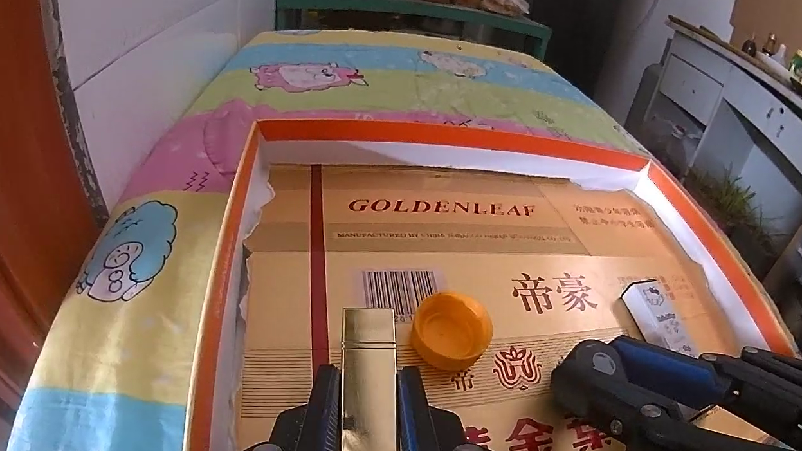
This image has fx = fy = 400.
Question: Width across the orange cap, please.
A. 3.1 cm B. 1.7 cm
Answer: A

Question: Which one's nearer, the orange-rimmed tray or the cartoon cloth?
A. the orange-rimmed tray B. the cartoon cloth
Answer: B

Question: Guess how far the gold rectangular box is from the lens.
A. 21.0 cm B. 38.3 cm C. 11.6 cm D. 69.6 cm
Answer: C

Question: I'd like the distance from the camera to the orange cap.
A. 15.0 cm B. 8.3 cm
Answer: A

